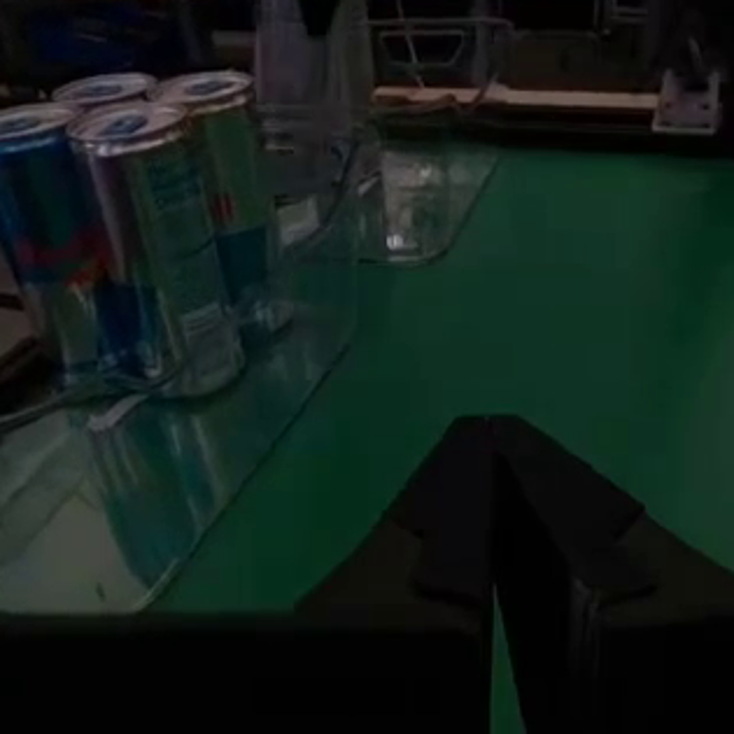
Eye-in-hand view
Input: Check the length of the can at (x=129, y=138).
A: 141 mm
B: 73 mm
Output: A: 141 mm
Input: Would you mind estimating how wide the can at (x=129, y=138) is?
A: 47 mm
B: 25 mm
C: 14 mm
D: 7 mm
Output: A: 47 mm
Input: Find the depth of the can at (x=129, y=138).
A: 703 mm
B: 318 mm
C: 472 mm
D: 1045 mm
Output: B: 318 mm
